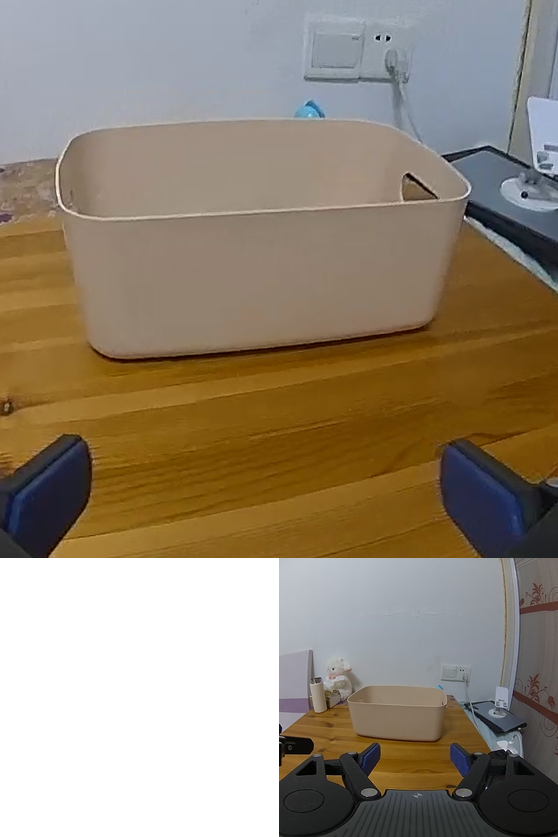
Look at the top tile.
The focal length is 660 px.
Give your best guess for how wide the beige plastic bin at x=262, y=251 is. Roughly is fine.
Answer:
Roughly 11 in
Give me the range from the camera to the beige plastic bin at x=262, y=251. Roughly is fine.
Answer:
Roughly 17 in
